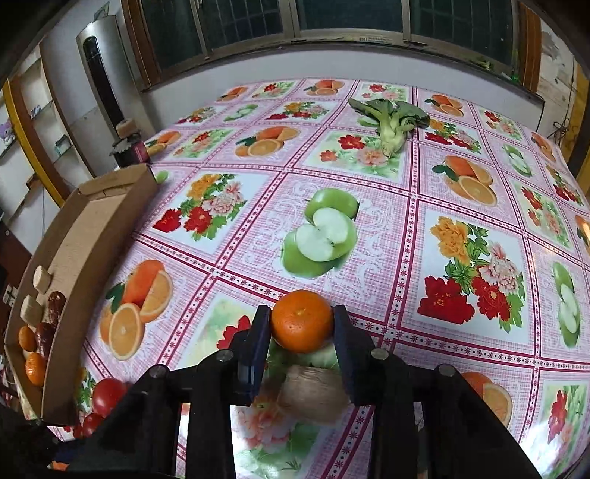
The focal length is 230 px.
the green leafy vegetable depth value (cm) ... 23.6
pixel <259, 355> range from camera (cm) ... 8.2
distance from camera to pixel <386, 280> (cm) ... 13.6
